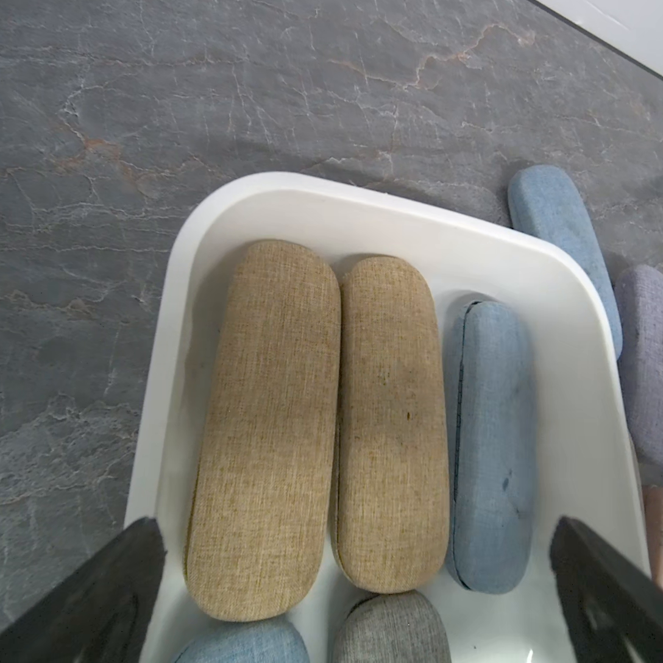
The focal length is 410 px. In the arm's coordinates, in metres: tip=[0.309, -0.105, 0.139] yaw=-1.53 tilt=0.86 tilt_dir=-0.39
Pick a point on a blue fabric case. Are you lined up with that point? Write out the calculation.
Blue fabric case: pixel (491, 402)
Spot straight below the gripper: (265, 487)
Offset right in the picture ≈ 0.131 m
Offset up in the picture ≈ 0.036 m
Picture right, in the arm's axes = (cos(yaw), sin(yaw)) = (cos(-1.53), sin(-1.53)) = (0.041, -0.999)
Picture up, in the arm's axes = (-sin(yaw), cos(yaw)) = (0.999, 0.041)
Move = offset right * picture right + offset up * picture up = 0.131 * (0.041, -0.999) + 0.036 * (0.999, 0.041) = (0.041, -0.129) m
Goal = tip + move = (0.309, -0.105) + (0.041, -0.129) = (0.350, -0.234) m
Length of the move = sqrt(0.041^2 + (-0.129)^2) = 0.135 m
Lined up (within 0.02 m)? 0.135 >= 0.02, so no
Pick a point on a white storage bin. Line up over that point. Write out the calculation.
White storage bin: pixel (475, 260)
Spot straight below the gripper: (265, 487)
Offset right in the picture ≈ 0.116 m
Offset up in the picture ≈ 0.112 m
Picture right, in the arm's axes = (cos(yaw), sin(yaw)) = (cos(-1.53), sin(-1.53)) = (0.041, -0.999)
Picture up, in the arm's axes = (-sin(yaw), cos(yaw)) = (0.999, 0.041)
Move = offset right * picture right + offset up * picture up = 0.116 * (0.041, -0.999) + 0.112 * (0.999, 0.041) = (0.117, -0.111) m
Goal = tip + move = (0.309, -0.105) + (0.117, -0.111) = (0.426, -0.216) m
Length of the move = sqrt(0.117^2 + (-0.111)^2) = 0.161 m
Lined up before moving (within 0.02 m)? 0.161 >= 0.02, so no
